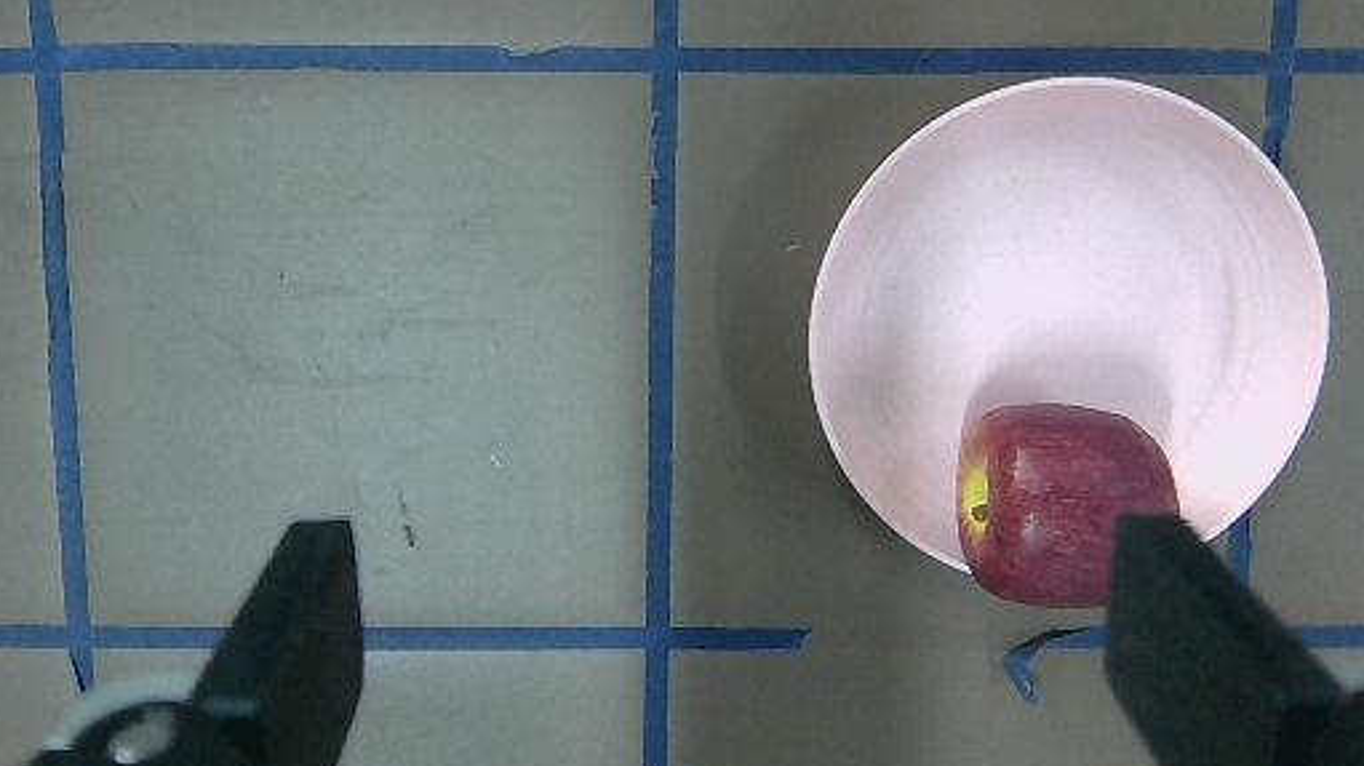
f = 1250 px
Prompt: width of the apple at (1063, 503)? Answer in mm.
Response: 75 mm

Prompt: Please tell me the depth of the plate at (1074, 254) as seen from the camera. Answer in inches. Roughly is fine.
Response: 19 in

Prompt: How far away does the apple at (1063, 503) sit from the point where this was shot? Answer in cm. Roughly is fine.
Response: 43 cm

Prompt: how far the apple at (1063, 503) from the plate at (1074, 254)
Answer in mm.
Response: 109 mm

